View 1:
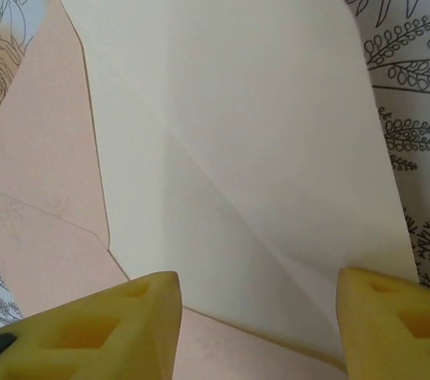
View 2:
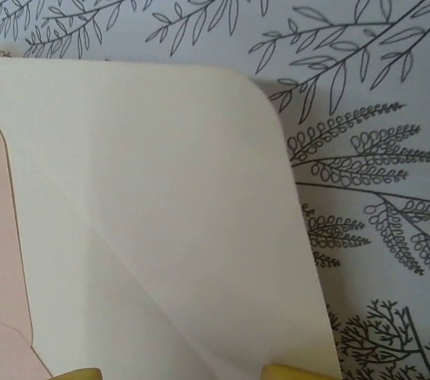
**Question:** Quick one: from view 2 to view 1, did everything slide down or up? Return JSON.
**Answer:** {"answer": "up"}

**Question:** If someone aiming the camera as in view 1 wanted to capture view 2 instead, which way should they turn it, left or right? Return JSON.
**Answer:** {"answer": "right"}

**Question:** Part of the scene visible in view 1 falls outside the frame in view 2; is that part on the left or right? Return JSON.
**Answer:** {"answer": "left"}

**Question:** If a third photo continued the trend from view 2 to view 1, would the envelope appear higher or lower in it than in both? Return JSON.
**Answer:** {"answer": "higher"}

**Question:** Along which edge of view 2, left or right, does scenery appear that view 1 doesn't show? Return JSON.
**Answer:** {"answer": "right"}

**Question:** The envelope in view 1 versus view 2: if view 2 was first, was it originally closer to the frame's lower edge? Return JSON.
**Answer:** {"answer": "yes"}

